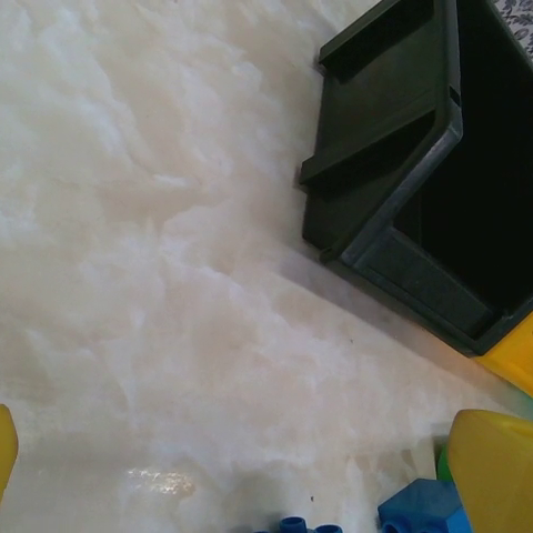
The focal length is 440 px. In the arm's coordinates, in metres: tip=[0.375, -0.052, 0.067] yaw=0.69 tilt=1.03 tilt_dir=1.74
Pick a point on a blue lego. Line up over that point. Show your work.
Blue lego: at (429, 505)
Going straight down, the gripper lands at: (119, 432)
Gap right in the image ~ 0.137 m
Gap up in the image ~ -0.027 m
Image right, in the arm's axes = (cos(yaw), sin(yaw)) = (cos(0.69), sin(0.69)) = (0.771, 0.637)
Image up, in the arm's axes = (-sin(yaw), cos(yaw)) = (-0.637, 0.771)
Move = gap right * image right + gap up * image up = 0.137 * (0.771, 0.637) + (-0.027) * (-0.637, 0.771) = (0.123, 0.066) m
New position = tip + move = (0.375, -0.052) + (0.123, 0.066) = (0.498, 0.014) m
Distance to move = sqrt(0.123**2 + 0.066**2) = 0.140 m
Lined up before moving (within 0.02 m)? 0.140 >= 0.02, so no
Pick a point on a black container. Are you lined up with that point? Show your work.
Black container: at (449, 217)
Going straight down, the gripper lands at: (119, 432)
Gap right in the image ~ 0.190 m
Gap up in the image ~ 0.128 m
Image right, in the arm's axes = (cos(yaw), sin(yaw)) = (cos(0.69), sin(0.69)) = (0.771, 0.637)
Image up, in the arm's axes = (-sin(yaw), cos(yaw)) = (-0.637, 0.771)
Move = gap right * image right + gap up * image up = 0.190 * (0.771, 0.637) + 0.128 * (-0.637, 0.771) = (0.065, 0.220) m
New position = tip + move = (0.375, -0.052) + (0.065, 0.220) = (0.440, 0.168) m
Distance to move = sqrt(0.065**2 + 0.220**2) = 0.229 m
Lined up (within 0.02 m)? 0.229 >= 0.02, so no
